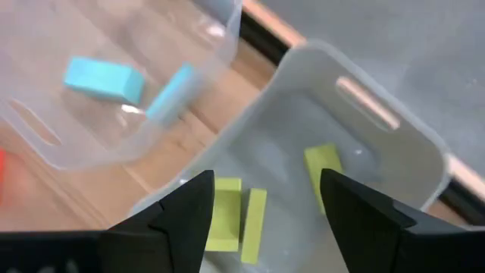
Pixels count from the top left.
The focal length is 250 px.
If this photo were printed on thin paper and viewed through the back against a light, would the lime green bar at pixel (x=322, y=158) appear to the left or right of the green block at pixel (x=223, y=240)? -> Left.
Looking through the back of a transparency of this image, is the lime green bar on the left or right of the green block at pixel (x=223, y=240)? -> Left.
